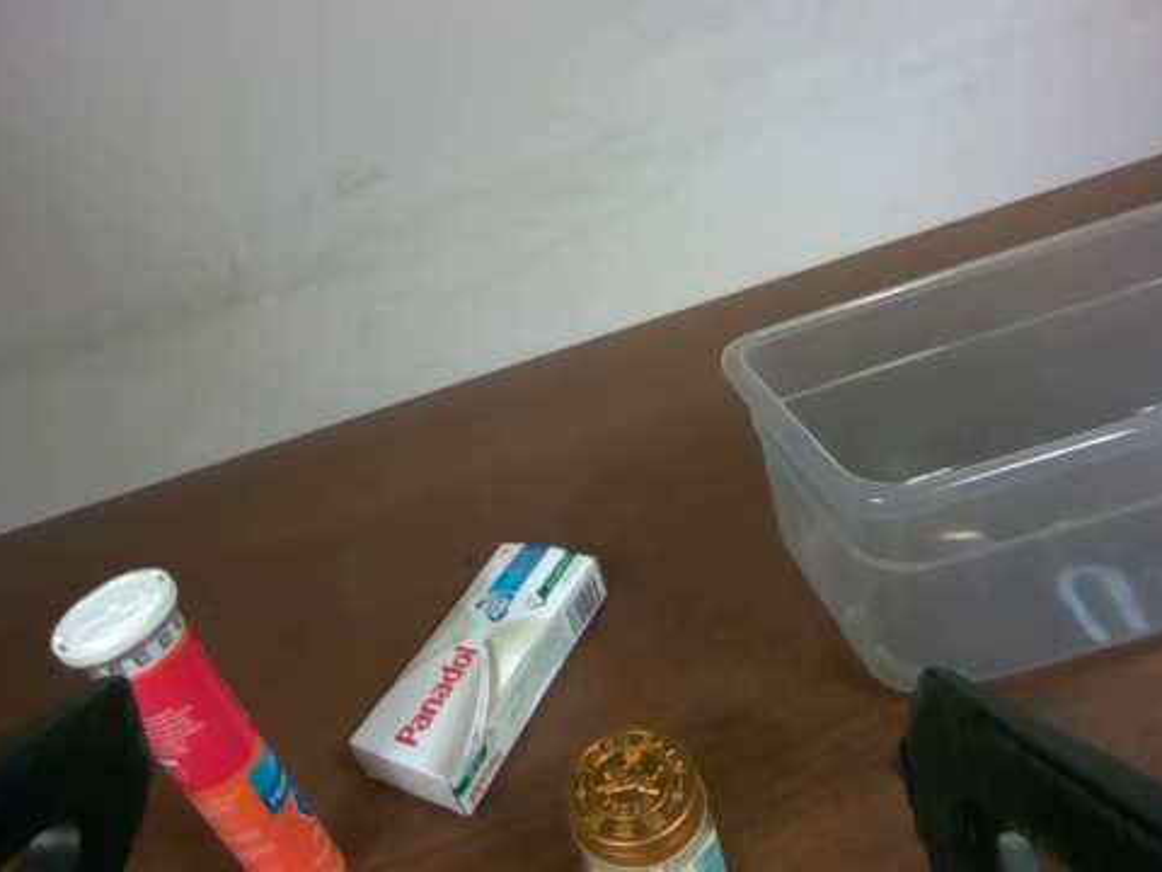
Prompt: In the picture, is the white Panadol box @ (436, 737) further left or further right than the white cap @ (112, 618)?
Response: right

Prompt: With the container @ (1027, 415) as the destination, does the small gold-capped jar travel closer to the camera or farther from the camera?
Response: farther

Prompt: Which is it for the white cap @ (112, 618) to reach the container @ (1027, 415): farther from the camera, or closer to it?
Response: farther

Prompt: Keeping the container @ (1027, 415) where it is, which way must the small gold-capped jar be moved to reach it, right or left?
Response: right

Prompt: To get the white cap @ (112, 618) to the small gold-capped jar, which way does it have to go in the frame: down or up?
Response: down

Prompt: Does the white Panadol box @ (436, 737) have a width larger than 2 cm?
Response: yep

